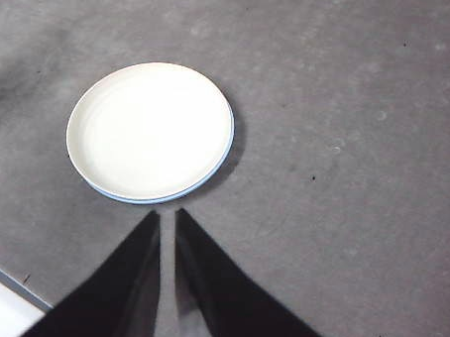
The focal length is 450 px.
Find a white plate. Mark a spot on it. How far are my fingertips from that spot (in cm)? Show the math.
Where the fingertips would meet: pixel (169, 224), depth ~ 12.3 cm
White plate: pixel (152, 128), depth ~ 56.7 cm
Ahead = object depth - fingertip depth = 56.7 - 12.3 = 44.4 cm
Right of the fingertips ~ -1.8 cm
Down from the fingertips ~ -1.6 cm
Total distance = sqrt(ahead**2 + right**2 + down**2) = sqrt(44.4**2 + (-1.8)**2 + (-1.6)**2) = 44.5 cm
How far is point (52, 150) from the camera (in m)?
0.58
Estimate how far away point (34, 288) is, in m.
0.47
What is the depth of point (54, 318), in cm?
7.3
